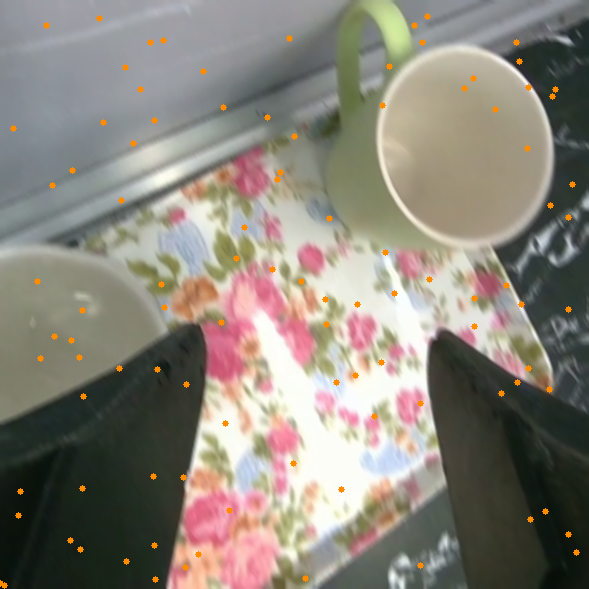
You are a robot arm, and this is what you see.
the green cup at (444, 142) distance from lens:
29.7 cm
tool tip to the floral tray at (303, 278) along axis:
11.9 cm
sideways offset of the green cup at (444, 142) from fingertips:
right: 6.4 cm
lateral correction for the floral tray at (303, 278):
left: 0.9 cm
